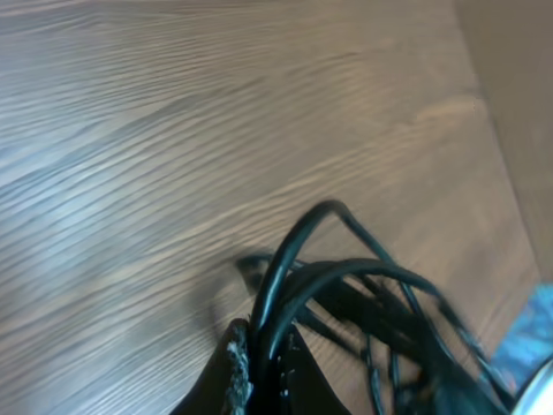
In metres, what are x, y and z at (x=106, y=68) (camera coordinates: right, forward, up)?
(-0.150, 0.327, 0.123)

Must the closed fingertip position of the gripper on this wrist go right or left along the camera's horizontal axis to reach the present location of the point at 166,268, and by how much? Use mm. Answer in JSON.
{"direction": "left", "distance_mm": 97}

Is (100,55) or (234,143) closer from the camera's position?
(100,55)

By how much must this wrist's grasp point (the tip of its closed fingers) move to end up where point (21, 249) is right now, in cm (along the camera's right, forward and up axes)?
(-19.0, 18.1, 0.2)

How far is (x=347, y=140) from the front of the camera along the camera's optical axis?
493 mm

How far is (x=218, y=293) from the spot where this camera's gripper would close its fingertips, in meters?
0.279

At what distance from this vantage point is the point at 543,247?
2.482 feet

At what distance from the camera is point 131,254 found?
1.056ft

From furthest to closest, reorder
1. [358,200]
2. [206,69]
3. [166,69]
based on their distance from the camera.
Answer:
1. [358,200]
2. [206,69]
3. [166,69]

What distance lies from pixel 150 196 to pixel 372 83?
1.187ft

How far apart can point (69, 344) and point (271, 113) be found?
0.298 m

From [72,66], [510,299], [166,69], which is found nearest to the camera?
[72,66]

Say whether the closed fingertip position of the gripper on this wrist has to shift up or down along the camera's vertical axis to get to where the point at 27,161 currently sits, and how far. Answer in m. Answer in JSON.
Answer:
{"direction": "up", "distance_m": 0.069}

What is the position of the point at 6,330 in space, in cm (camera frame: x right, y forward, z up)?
(-19.6, 26.6, -8.9)

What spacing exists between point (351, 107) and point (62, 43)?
342mm

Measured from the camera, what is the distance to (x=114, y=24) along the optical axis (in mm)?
335

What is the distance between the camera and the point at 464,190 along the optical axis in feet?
2.121

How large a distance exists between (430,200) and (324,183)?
0.723 ft

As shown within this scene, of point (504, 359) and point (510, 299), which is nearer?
point (510, 299)

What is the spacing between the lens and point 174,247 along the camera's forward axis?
1.132 ft

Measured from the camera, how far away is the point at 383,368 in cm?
47.9

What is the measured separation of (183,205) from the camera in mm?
354

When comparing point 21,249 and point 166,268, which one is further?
point 166,268

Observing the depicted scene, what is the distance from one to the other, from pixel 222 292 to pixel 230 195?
0.320 feet

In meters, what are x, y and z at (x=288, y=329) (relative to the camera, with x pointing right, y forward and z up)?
(0.003, 0.087, -0.028)

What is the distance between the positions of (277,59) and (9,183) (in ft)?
0.992

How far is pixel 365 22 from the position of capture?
0.543 m
